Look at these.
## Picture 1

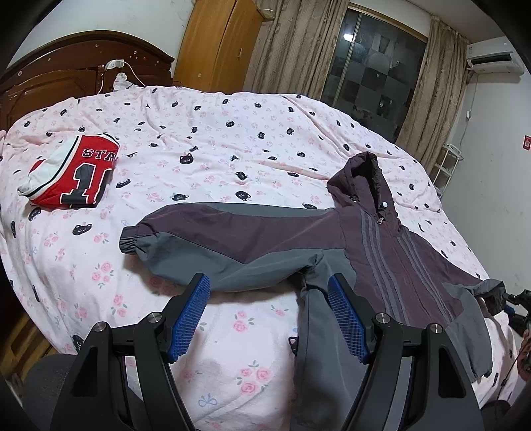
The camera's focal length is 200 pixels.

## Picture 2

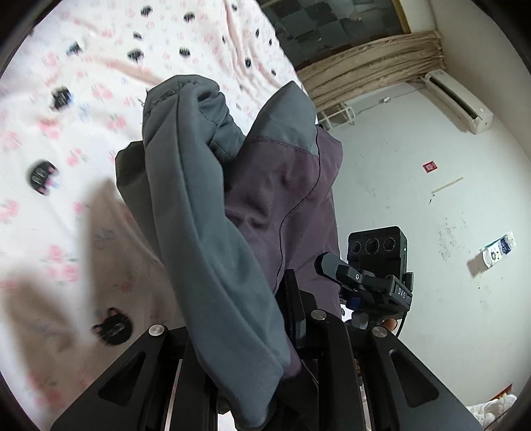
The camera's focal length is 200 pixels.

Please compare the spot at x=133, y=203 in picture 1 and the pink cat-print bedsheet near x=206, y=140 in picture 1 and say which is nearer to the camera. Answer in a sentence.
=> The spot at x=133, y=203 in picture 1 is closest.
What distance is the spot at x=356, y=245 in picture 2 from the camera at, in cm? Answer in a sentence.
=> It's roughly 27.8 cm from the lens.
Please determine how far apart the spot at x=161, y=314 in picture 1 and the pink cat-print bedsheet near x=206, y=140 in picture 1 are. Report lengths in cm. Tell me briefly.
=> Looks like 65.0 cm.
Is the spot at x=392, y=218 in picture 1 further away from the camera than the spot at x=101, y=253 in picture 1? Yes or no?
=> Yes
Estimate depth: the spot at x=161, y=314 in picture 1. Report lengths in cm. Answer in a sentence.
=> I'd say 7.2 cm.
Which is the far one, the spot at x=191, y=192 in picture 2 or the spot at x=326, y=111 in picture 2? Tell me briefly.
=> Farther: the spot at x=326, y=111 in picture 2
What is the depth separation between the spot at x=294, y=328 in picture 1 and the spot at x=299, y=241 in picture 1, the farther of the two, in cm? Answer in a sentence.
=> The spot at x=299, y=241 in picture 1 is 7.3 cm farther back.
